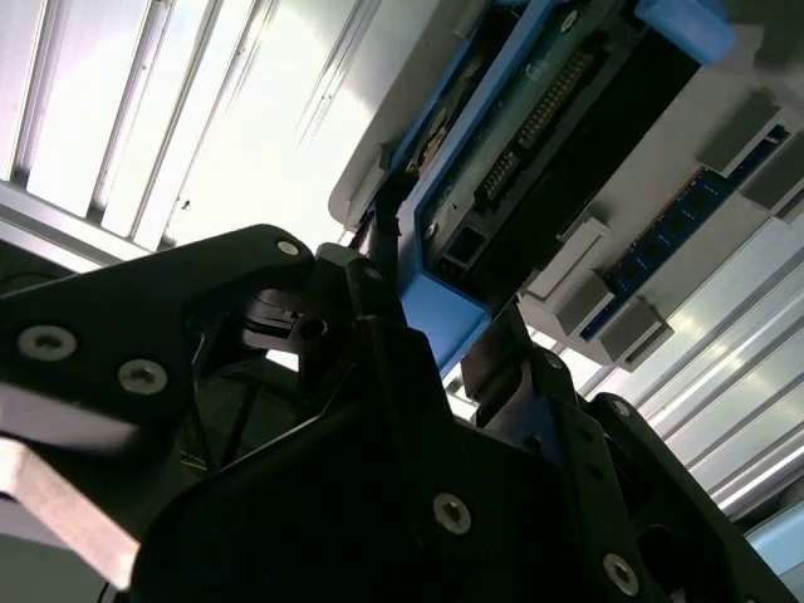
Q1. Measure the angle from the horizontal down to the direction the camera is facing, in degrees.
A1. 59°

